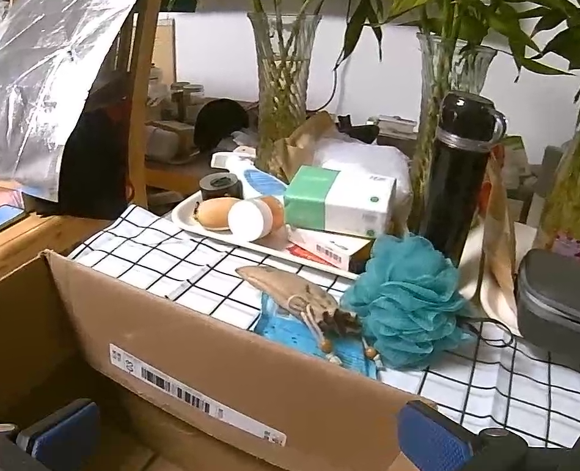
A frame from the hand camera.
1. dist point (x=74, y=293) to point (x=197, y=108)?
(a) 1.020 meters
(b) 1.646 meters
a
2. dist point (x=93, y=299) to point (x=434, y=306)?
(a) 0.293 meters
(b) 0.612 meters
a
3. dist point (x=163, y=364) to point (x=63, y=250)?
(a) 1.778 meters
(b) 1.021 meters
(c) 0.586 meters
c
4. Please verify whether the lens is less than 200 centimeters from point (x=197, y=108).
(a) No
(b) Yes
b
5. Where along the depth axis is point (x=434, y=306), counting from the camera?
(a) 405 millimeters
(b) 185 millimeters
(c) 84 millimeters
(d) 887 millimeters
a
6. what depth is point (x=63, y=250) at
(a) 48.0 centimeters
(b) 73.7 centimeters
b
